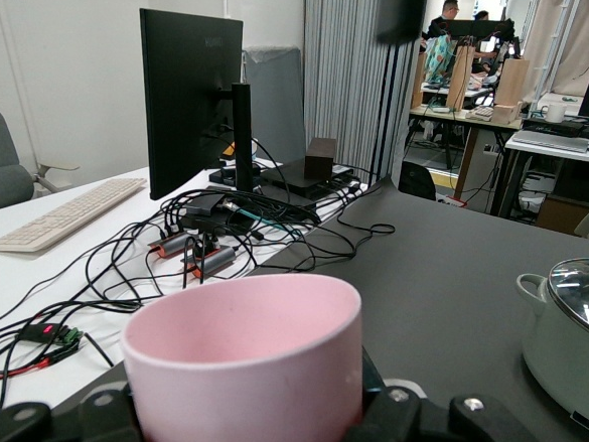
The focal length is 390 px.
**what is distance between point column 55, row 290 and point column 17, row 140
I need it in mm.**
roughly 1589 mm

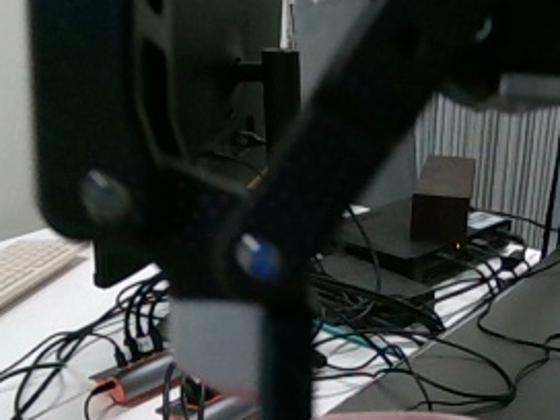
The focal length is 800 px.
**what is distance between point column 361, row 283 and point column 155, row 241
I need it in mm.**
roughly 933 mm

